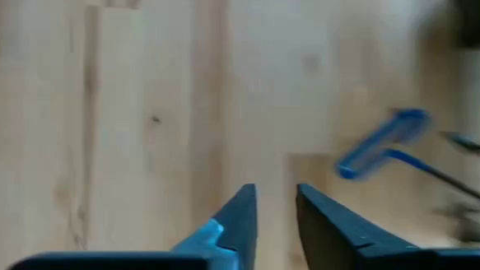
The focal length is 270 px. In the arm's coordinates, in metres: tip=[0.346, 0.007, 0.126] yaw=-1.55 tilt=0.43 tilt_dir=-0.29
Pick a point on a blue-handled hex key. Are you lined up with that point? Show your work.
Blue-handled hex key: pixel (383, 144)
Where the gripper would land: (244, 177)
Gap right in the picture ~ 0.142 m
Gap up in the picture ~ 0.032 m
Picture right, in the arm's axes = (cos(yaw), sin(yaw)) = (cos(-1.55), sin(-1.55)) = (0.021, -1.000)
Picture up, in the arm's axes = (-sin(yaw), cos(yaw)) = (1.000, 0.021)
Move = gap right * picture right + gap up * picture up = 0.142 * (0.021, -1.000) + 0.032 * (1.000, 0.021) = (0.035, -0.141) m
New position = tip + move = (0.346, 0.007) + (0.035, -0.141) = (0.381, -0.134) m
Distance to move = sqrt(0.035**2 + (-0.141)**2) = 0.145 m
Lined up (within 0.02 m)? 0.145 >= 0.02, so no
